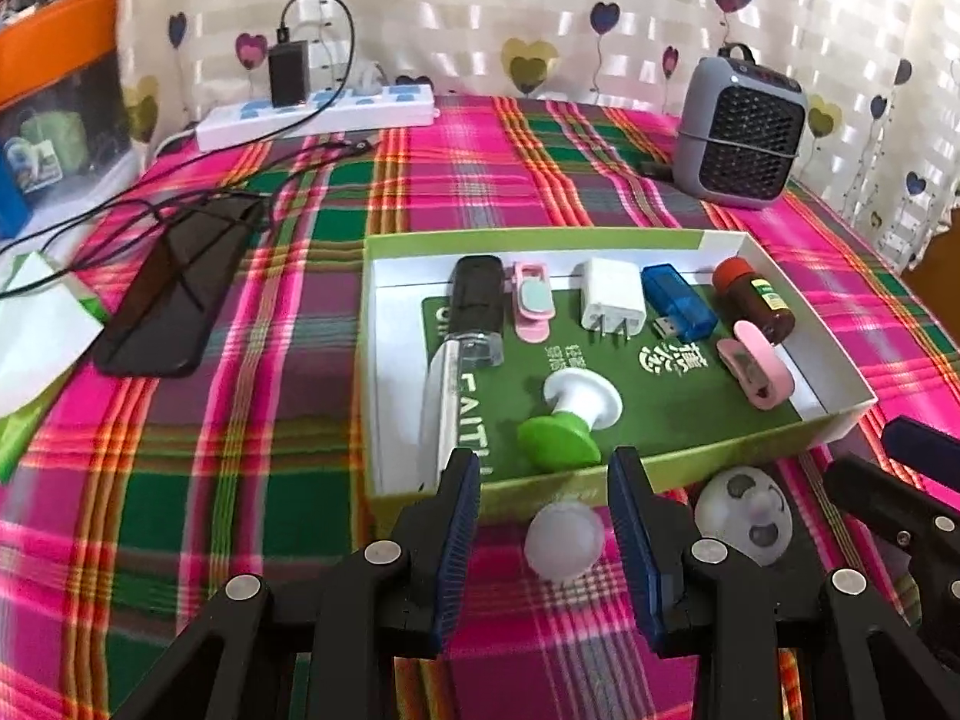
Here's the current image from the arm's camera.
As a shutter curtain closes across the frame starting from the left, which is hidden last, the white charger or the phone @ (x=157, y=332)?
The white charger.
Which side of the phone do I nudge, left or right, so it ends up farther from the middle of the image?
Right.
